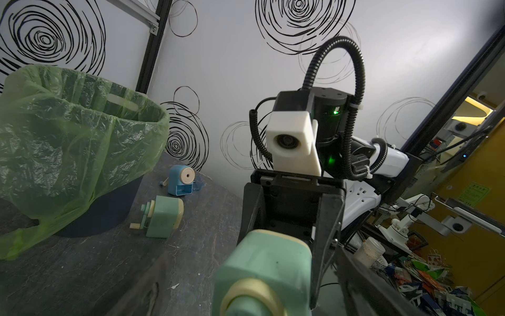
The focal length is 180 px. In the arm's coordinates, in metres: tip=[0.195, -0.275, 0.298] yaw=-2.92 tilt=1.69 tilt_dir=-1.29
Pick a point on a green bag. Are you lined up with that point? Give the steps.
Green bag: at (85, 131)
Where the gripper would land, going straight down: (244, 271)
Gap right in the picture ~ -0.217 m
Gap up in the picture ~ 0.163 m
Picture right, in the arm's axes = (cos(yaw), sin(yaw)) = (cos(-2.92), sin(-2.92)) = (-0.976, -0.220)
Picture up, in the arm's axes = (-sin(yaw), cos(yaw)) = (0.220, -0.976)
Move = gap right * picture right + gap up * picture up = -0.217 * (-0.976, -0.220) + 0.163 * (0.220, -0.976) = (0.248, -0.111) m
Target = tip + move = (0.195, -0.275) + (0.248, -0.111) = (0.443, -0.386) m
Distance to move = sqrt(0.248**2 + (-0.111)**2) = 0.272 m
Lined up (within 0.02 m)? 0.272 >= 0.02, so no
